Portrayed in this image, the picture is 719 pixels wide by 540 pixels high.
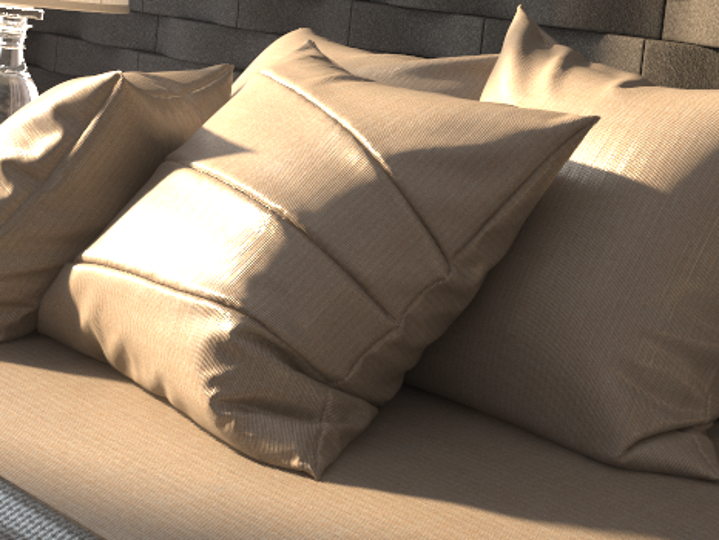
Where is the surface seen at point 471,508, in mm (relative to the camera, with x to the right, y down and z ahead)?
(113, 238, 1386)

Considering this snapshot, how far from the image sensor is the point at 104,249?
1.72 m

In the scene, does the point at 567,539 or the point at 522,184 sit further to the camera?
the point at 522,184

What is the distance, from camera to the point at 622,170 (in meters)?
1.60

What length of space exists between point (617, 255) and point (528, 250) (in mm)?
119

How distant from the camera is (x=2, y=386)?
1.69 meters

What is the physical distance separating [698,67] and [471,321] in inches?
33.5

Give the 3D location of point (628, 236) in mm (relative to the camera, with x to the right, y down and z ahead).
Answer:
(313, -37, 1569)

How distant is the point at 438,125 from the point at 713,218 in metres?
0.34

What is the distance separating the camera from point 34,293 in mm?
1854

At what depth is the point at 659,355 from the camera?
5.06 ft

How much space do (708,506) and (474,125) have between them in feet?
1.64

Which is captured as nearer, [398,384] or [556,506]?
[556,506]

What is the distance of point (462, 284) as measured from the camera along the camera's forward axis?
5.17ft

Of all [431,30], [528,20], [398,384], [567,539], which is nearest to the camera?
[567,539]

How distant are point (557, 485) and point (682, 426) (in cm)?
19

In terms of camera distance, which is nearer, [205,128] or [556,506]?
[556,506]

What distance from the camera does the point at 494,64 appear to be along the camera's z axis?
204 cm

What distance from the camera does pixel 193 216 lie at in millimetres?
1609

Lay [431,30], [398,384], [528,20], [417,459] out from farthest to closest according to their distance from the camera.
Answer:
[431,30] > [528,20] > [398,384] > [417,459]

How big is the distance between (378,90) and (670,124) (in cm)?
36

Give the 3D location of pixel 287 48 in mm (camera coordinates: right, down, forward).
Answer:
(-116, -363, 2253)

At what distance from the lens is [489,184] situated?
5.08ft
